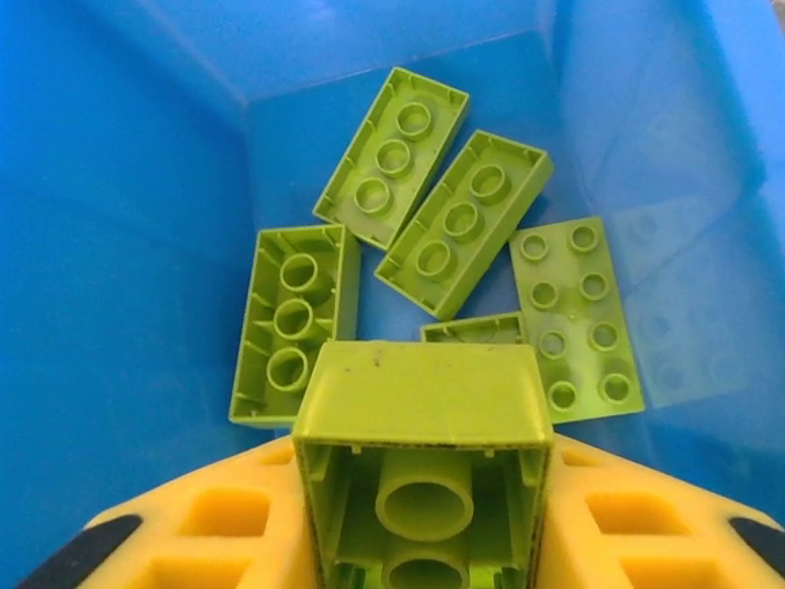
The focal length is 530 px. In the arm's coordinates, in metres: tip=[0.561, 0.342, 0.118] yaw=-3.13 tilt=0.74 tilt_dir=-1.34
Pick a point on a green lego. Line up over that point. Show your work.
Green lego: pixel (425, 405)
Spot straight below the gripper: (434, 458)
Error right in the picture ≈ 0.004 m
Error up in the picture ≈ 0.009 m
Picture right, in the arm's axes = (cos(yaw), sin(yaw)) = (cos(-3.13), sin(-3.13)) = (-1.000, -0.012)
Picture up, in the arm's axes = (-sin(yaw), cos(yaw)) = (0.012, -1.000)
Move = error right * picture right + error up * picture up = 0.004 * (-1.000, -0.012) + 0.009 * (0.012, -1.000) = (-0.004, -0.009) m
Goal = tip + move = (0.561, 0.342) + (-0.004, -0.009) = (0.557, 0.333) m
Distance to move = sqrt((-0.004)^2 + (-0.009)^2) = 0.010 m
Already lined up (within 0.02 m)? 0.010 < 0.02, so yes
